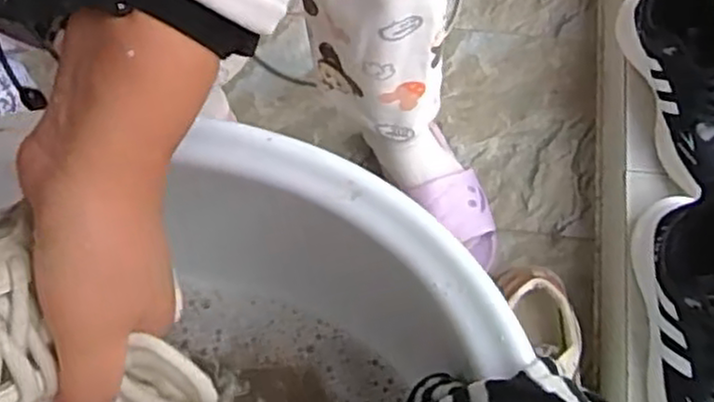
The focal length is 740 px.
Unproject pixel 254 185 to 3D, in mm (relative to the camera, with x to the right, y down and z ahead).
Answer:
(-84, -15, 638)

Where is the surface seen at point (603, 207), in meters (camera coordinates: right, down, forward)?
(0.303, 0.007, 0.887)

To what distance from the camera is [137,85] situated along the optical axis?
0.27 meters

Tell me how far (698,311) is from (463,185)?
1.010 ft

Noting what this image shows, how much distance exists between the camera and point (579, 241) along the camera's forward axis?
0.87 meters

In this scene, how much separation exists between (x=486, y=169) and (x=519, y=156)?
4.8cm

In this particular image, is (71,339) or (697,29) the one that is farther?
(697,29)

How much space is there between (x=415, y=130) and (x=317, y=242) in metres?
0.26

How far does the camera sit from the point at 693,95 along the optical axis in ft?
2.38

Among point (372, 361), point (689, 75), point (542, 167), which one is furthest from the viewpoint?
point (542, 167)

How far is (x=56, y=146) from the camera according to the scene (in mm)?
283

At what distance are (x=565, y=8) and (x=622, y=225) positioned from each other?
1.107ft

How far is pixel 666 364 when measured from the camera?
2.184 ft

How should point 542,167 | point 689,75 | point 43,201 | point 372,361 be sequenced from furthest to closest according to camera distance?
1. point 542,167
2. point 689,75
3. point 372,361
4. point 43,201

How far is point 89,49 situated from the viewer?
0.28 meters

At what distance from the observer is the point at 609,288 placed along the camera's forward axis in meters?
0.83

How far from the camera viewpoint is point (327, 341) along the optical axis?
592 millimetres

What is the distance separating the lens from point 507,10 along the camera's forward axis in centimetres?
103.3

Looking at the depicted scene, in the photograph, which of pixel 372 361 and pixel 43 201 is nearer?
pixel 43 201

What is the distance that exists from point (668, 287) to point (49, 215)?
1.807ft

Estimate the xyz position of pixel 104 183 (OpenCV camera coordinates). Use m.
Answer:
(-0.090, -0.007, 0.274)

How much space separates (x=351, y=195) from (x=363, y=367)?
206 millimetres

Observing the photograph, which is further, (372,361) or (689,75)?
(689,75)
